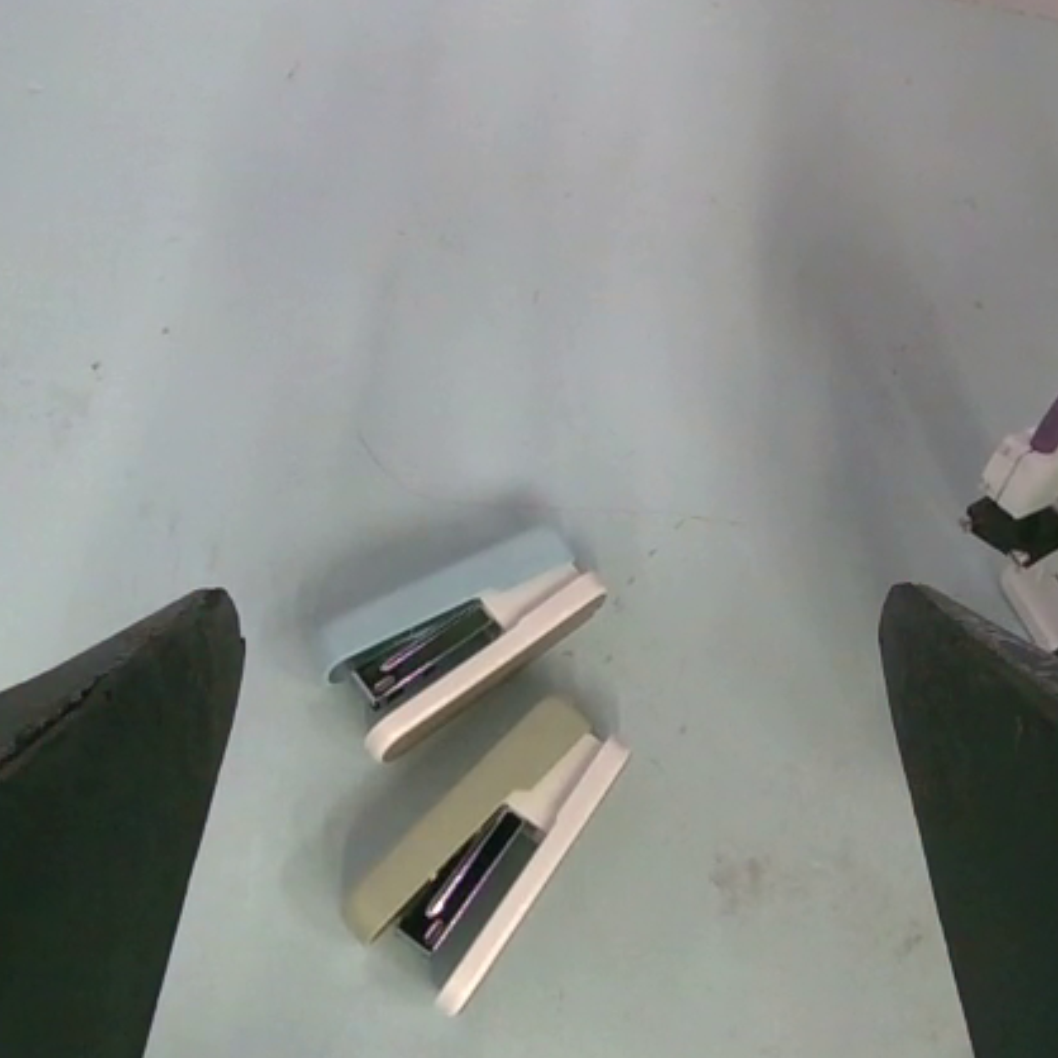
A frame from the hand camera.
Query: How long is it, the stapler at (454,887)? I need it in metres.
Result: 0.091
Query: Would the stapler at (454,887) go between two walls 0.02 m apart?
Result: No
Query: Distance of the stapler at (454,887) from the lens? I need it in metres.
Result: 0.349
